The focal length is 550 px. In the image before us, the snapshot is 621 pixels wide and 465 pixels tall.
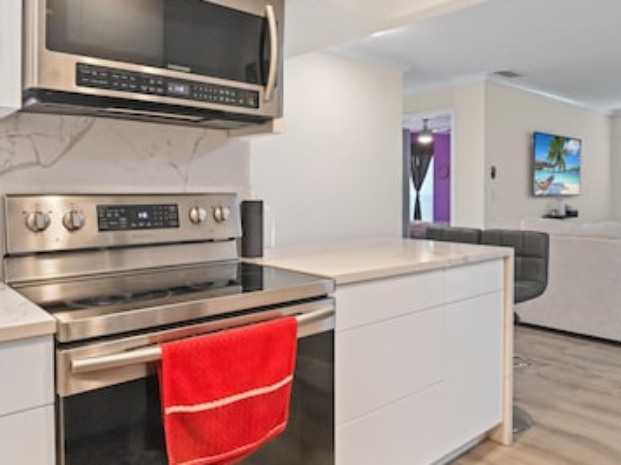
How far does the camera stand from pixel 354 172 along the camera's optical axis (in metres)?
4.21

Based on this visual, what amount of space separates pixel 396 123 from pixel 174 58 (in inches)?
126

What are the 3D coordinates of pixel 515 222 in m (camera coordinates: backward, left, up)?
(-6.24, -2.37, 0.11)

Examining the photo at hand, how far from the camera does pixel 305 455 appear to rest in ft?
5.72

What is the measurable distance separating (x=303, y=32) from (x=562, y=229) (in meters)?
3.17

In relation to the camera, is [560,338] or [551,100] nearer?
[560,338]

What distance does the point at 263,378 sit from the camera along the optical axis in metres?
1.51

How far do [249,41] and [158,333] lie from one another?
972mm

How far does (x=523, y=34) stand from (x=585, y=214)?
431 cm

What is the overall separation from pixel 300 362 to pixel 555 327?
11.3 ft

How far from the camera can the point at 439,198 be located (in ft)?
32.4

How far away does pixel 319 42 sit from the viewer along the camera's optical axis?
3.25 meters

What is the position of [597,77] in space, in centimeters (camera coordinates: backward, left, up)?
(-576, -315, 170)

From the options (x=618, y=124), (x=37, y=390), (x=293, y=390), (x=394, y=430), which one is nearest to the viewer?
(x=37, y=390)

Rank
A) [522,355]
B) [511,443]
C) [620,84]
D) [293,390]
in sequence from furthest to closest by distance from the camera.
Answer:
[620,84] > [522,355] > [511,443] > [293,390]

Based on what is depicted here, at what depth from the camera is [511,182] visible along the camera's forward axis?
6.20 m

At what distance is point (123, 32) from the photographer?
153 centimetres

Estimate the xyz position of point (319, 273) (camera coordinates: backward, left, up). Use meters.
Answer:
(-1.83, -0.03, -0.13)

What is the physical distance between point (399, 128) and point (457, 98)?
1746 millimetres

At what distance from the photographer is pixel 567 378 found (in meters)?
3.44

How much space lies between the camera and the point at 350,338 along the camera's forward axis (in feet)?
6.12

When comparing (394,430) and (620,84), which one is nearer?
(394,430)

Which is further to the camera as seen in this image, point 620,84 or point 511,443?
point 620,84
